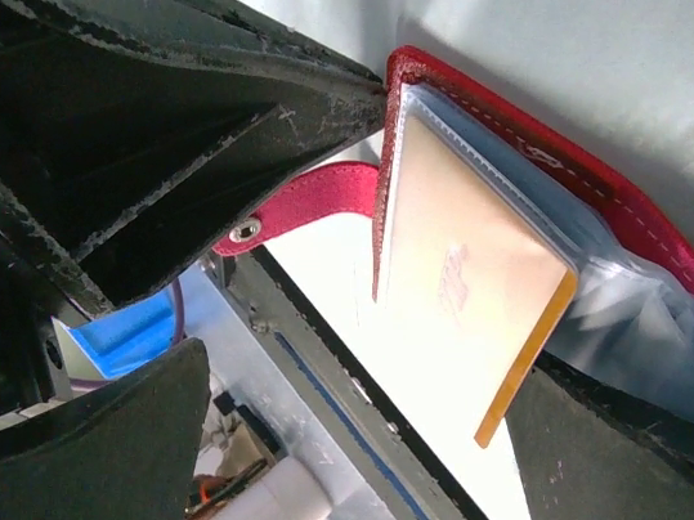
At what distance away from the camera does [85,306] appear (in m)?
0.111

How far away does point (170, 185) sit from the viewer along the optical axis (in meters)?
0.108

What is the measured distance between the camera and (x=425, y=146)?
12.1 centimetres

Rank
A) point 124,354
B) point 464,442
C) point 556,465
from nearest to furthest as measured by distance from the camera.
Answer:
1. point 556,465
2. point 464,442
3. point 124,354

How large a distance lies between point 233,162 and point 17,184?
0.048 metres

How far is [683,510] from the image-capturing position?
0.065m

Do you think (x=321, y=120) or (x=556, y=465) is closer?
(x=556, y=465)

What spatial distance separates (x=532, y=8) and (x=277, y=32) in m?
0.049

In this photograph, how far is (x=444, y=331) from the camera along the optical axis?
15.0cm

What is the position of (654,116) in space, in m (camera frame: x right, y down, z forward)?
(0.049, -0.023, 0.087)

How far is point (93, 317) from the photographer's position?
0.379 ft

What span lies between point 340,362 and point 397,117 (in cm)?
18.1

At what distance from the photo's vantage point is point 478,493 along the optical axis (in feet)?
0.791

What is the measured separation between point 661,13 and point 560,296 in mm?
46

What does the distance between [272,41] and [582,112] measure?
2.31 inches

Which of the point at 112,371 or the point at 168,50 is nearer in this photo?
the point at 168,50

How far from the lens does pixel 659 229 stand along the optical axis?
0.093 m

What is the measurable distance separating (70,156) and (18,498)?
5.8cm

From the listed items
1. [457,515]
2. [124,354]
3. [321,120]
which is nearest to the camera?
[321,120]

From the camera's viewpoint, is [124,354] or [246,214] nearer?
[246,214]

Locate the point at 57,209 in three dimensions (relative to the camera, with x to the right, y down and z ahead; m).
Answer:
(-0.051, -0.009, 0.098)

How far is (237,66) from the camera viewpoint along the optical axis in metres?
0.097

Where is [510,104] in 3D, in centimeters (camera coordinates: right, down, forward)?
(3.2, -3.0, 10.8)
